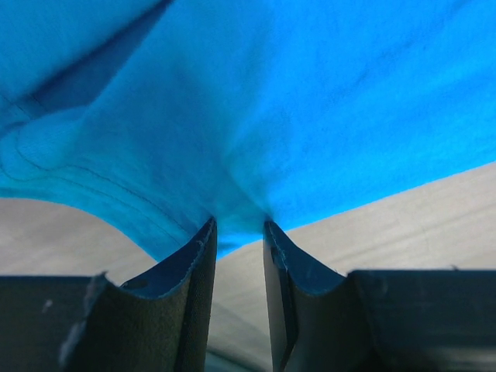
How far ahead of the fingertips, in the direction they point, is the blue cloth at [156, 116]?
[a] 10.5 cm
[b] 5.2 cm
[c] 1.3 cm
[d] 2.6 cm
c
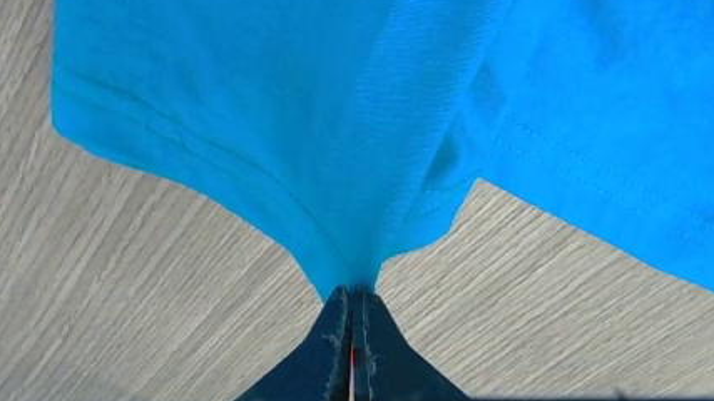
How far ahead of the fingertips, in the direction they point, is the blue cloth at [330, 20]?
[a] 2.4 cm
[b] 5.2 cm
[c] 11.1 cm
b
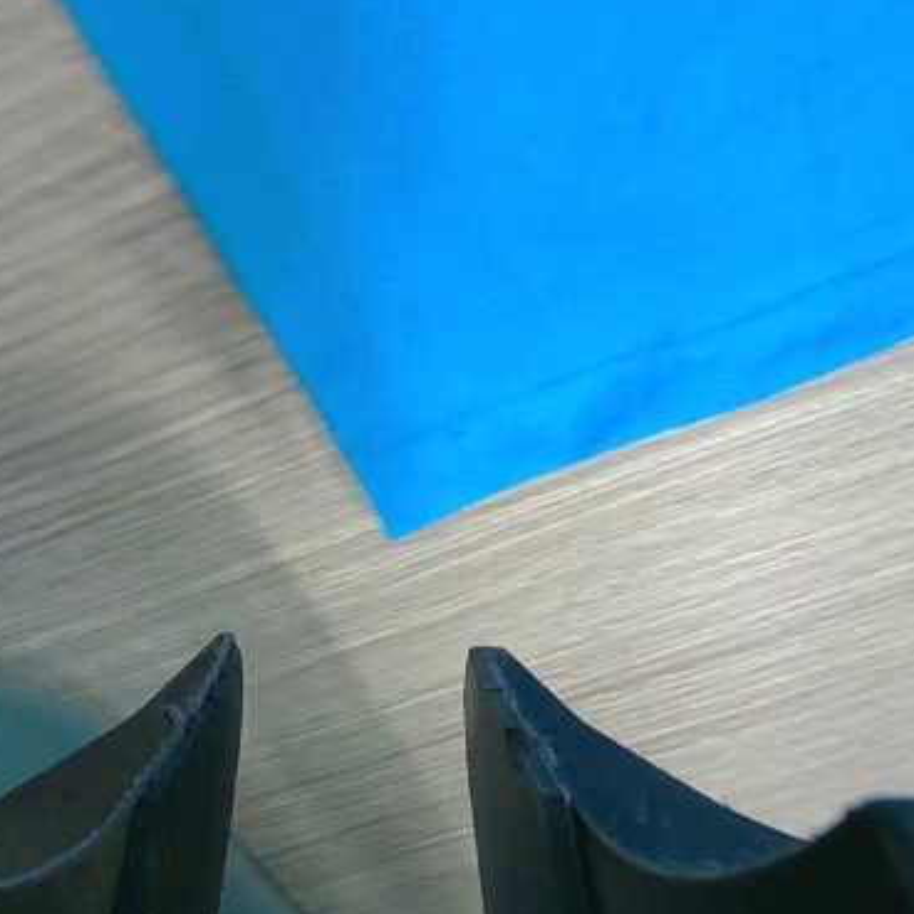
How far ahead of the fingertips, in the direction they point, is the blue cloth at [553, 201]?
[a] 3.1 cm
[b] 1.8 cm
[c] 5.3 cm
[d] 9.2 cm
c
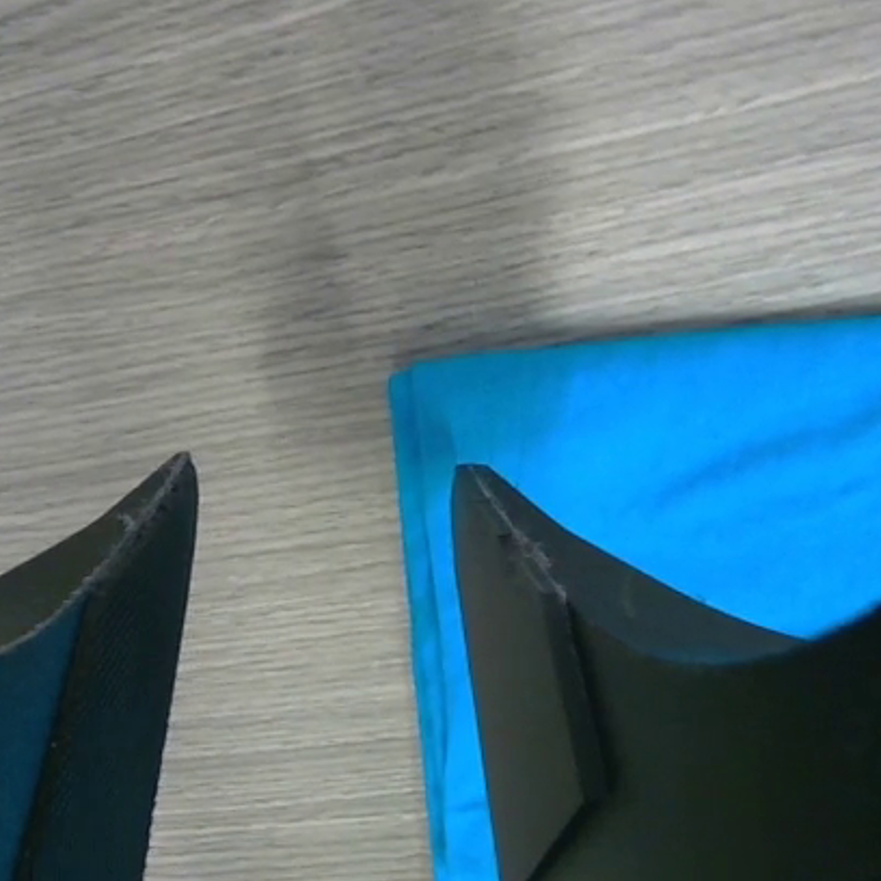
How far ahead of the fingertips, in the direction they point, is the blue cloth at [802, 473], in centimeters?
0.7 cm.
